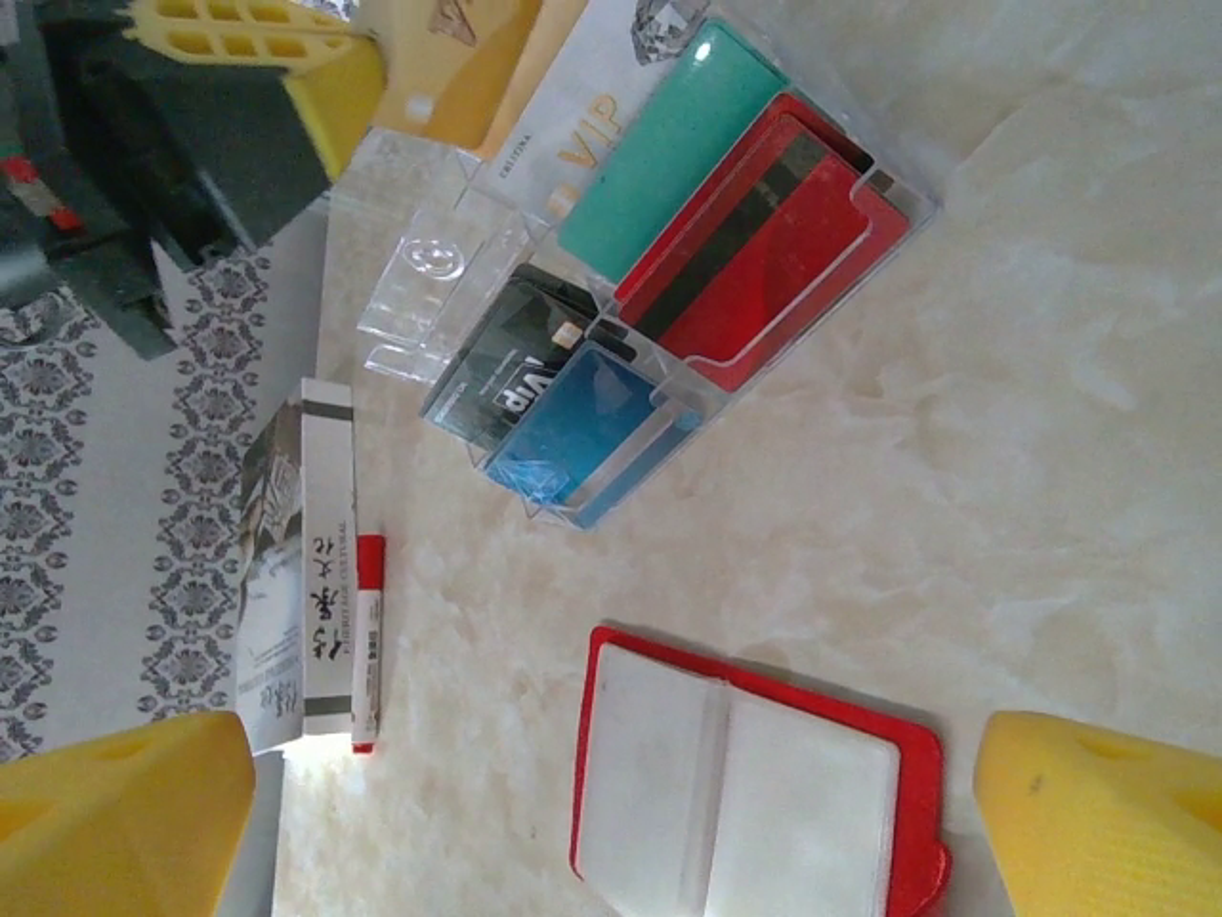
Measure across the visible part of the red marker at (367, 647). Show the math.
Real size: about 14.5 cm
Opposite edges: (365, 753), (371, 534)
Apparent size = sqrt((371 - 365)^2 + (753 - 534)^2) = 219 px
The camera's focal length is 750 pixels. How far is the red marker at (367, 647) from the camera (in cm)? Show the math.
Distance from the camera = focal length * real size / apparent size = 750 * 14.5 / 219 = 49.7 cm
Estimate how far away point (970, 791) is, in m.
0.202
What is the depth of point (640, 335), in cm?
27.0
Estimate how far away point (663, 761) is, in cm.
28.1
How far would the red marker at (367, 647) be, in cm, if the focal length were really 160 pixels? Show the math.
Distance from the camera = focal length * real size / apparent size = 160 * 14.5 / 219 = 10.6 cm
